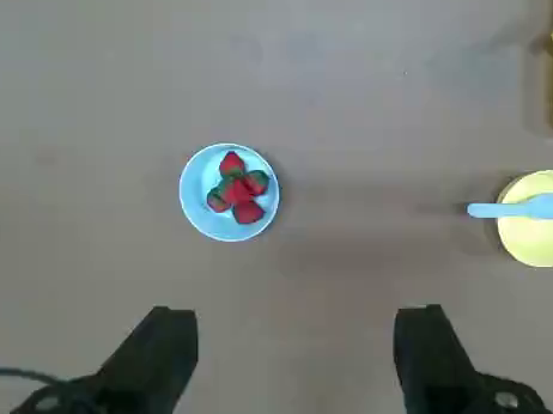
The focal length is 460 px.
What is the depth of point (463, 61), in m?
0.568
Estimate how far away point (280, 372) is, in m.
0.637
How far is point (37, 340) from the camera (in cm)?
63.7
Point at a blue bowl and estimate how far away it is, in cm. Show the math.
Location: (192, 192)
Edge pixels: (178, 192), (280, 192)
Apparent span = 280 − 178 = 102 px
Real span ≈ 12.1 cm
Distance from the camera = focal length × real span / apparent span = 460 × 12.1 / 102 = 54.6 cm
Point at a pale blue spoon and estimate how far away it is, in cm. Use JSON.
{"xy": [521, 209], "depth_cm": 55.0}
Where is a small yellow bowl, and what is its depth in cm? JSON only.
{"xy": [547, 244], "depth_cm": 57.6}
